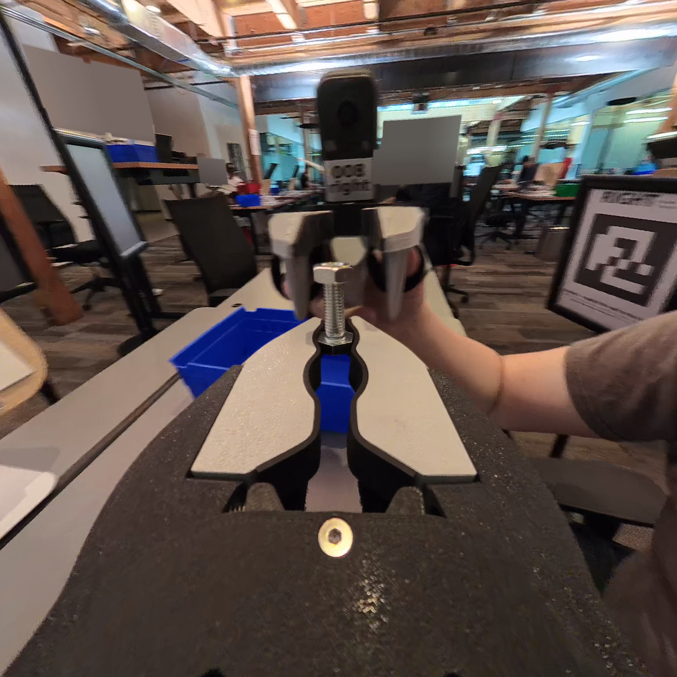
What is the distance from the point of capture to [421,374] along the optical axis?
93 millimetres

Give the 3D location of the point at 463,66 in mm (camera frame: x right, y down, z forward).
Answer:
(2024, -4400, 4600)

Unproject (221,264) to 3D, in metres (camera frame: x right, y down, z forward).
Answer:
(-0.589, -0.372, 1.430)

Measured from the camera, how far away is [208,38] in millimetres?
4624

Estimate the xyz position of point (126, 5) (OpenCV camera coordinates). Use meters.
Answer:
(-2.389, -3.745, 3.194)

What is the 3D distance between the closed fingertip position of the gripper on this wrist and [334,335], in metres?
0.034

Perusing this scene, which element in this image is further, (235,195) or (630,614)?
(235,195)

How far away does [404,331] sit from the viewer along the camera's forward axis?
26.6 cm

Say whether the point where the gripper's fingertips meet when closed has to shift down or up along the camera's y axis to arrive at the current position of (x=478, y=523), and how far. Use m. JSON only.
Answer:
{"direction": "down", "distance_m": 0.044}

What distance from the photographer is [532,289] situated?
110.53 inches

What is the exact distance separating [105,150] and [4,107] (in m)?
4.713

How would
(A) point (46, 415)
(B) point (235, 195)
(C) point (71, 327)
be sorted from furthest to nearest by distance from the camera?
(B) point (235, 195) > (C) point (71, 327) > (A) point (46, 415)

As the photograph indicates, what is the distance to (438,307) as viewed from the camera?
35.11 inches

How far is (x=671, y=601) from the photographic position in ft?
0.824

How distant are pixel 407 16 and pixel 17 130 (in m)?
5.340

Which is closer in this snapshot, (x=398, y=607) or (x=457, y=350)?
(x=398, y=607)

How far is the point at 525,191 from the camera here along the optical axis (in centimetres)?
414.0

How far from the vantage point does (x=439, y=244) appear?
1990 mm

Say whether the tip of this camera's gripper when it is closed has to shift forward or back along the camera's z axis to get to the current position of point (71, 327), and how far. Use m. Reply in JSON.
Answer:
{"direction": "forward", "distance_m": 2.283}

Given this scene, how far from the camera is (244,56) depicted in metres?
4.798

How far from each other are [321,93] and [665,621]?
515 millimetres

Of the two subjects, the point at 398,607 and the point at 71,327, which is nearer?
the point at 398,607

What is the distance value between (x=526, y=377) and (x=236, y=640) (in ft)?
1.294

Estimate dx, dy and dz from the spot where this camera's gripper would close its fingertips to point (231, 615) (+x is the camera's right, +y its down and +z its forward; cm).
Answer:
(-1.5, 4.8, -10.3)

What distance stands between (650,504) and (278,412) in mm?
638

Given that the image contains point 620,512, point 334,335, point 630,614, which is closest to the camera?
point 334,335

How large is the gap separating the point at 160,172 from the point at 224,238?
1170mm
